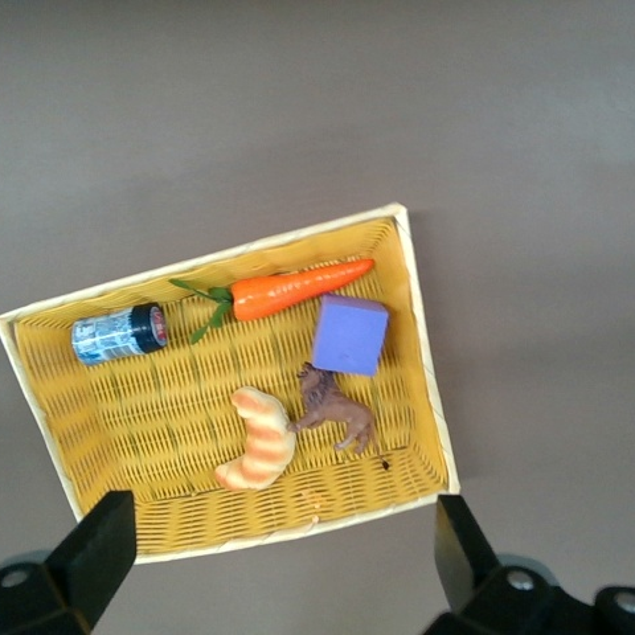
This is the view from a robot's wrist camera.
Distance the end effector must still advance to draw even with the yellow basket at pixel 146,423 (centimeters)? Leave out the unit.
38.4
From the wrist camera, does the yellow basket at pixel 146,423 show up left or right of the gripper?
left
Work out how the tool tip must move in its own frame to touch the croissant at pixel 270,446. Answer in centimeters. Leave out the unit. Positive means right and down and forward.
[-4.1, 11.0, 34.8]
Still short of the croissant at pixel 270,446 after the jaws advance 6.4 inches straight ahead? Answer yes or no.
yes
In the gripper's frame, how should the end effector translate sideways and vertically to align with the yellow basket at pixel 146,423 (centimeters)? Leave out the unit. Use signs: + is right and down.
[-18.0, 9.9]
